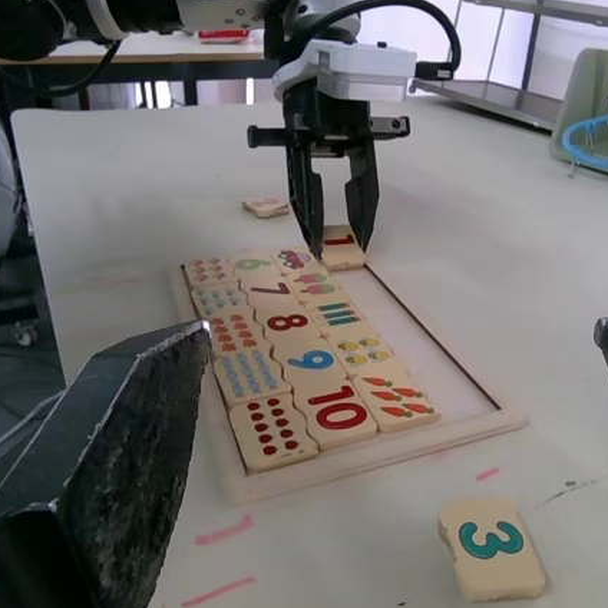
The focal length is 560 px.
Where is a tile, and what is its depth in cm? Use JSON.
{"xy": [498, 567], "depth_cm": 17.7}
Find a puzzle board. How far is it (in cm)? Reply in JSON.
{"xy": [316, 340], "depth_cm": 28.2}
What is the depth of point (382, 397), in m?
0.245
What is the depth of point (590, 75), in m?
0.600
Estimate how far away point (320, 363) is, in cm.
26.5
